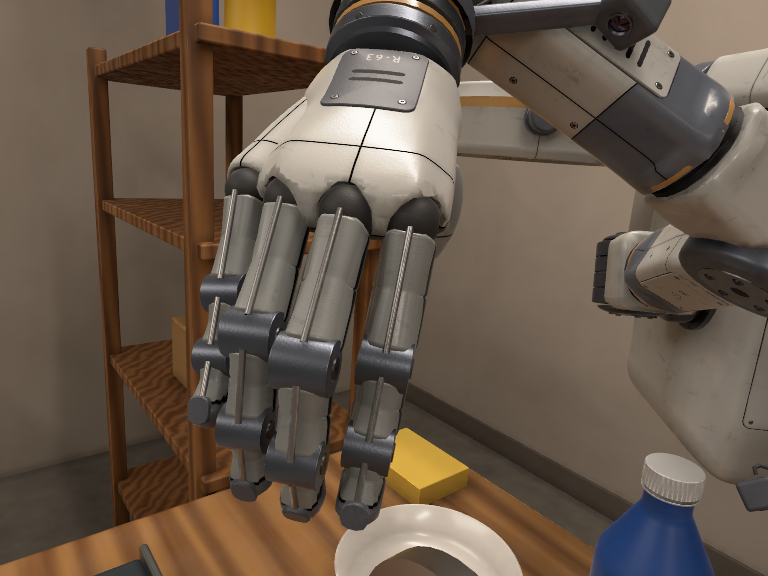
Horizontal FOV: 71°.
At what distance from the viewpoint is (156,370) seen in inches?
56.11

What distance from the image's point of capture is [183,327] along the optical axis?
1298mm

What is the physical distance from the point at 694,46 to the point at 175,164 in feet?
6.024

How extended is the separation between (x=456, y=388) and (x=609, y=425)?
768 millimetres

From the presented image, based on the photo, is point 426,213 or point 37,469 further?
point 37,469

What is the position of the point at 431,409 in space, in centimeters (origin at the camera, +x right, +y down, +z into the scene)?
(23.8, 60.9, 270.1)

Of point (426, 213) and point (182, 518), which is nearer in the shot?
point (426, 213)

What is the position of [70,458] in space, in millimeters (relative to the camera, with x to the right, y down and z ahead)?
(-1230, 669, 2116)

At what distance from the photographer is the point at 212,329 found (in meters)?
0.165

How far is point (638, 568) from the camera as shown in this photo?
0.388 m

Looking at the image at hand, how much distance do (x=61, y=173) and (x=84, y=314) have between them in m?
0.521

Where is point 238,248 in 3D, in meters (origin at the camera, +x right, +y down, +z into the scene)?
(-0.047, -0.013, 0.173)

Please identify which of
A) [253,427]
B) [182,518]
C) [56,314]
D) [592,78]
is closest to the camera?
[253,427]

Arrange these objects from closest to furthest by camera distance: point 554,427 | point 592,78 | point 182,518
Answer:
1. point 592,78
2. point 182,518
3. point 554,427

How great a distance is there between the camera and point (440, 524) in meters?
0.599

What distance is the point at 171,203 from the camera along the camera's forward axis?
1.435m

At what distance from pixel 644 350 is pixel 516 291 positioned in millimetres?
1550

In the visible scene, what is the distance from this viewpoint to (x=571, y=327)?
2.044 metres

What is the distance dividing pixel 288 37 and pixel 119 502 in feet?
6.135

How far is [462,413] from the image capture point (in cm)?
253.1

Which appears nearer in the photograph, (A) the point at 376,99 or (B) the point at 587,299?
(A) the point at 376,99

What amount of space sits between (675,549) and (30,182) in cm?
209.6

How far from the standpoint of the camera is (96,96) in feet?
4.423
